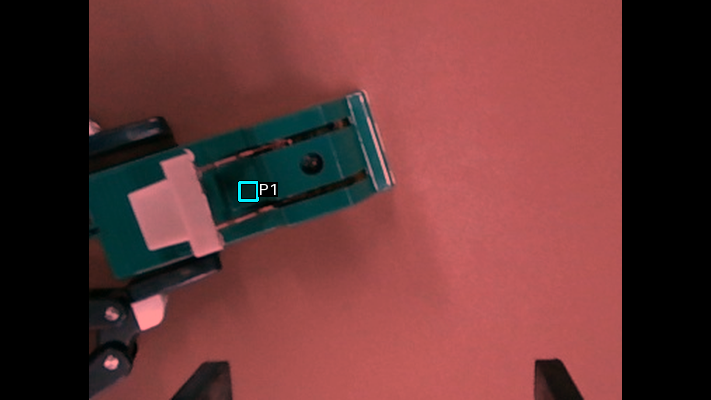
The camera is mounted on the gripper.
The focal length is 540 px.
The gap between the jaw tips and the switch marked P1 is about 9.7 cm.
